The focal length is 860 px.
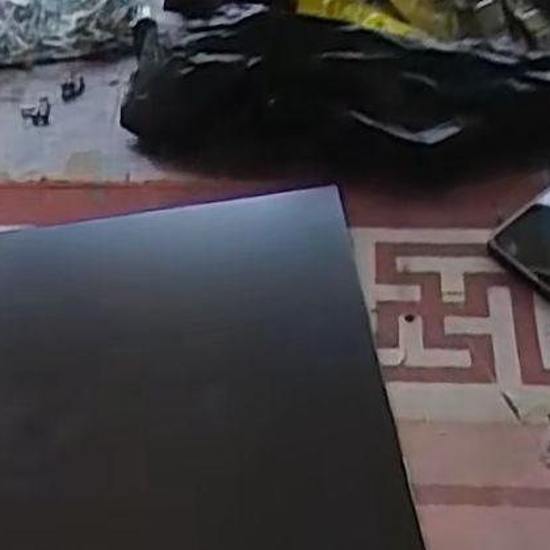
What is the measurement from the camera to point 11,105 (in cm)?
68.1

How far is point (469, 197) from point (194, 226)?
18.9 centimetres

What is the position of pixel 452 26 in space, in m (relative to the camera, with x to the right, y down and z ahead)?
(0.130, -0.182, 0.648)

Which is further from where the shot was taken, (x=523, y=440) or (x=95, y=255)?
(x=95, y=255)

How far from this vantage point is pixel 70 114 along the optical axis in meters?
0.677

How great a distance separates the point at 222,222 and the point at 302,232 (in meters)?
0.056

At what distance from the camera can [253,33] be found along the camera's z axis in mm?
601

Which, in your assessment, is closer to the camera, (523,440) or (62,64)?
(523,440)

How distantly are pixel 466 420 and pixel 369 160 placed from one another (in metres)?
0.200

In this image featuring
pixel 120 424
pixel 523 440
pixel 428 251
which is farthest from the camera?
pixel 120 424

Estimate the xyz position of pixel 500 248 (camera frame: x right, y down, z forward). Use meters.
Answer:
(0.147, -0.017, 0.568)

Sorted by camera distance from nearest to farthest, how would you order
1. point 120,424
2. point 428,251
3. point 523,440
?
1. point 523,440
2. point 428,251
3. point 120,424

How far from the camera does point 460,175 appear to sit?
0.596m

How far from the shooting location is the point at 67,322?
0.620 metres

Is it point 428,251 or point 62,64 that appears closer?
point 428,251

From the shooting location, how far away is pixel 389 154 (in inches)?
23.98

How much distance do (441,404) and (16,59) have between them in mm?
451

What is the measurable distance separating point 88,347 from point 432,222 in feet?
0.859

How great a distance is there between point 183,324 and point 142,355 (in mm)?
39

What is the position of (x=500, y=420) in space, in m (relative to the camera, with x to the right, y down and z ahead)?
(0.133, 0.086, 0.509)

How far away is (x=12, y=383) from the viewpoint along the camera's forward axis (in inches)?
24.74

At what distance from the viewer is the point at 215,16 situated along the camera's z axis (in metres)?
0.611

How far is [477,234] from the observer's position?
1.912ft
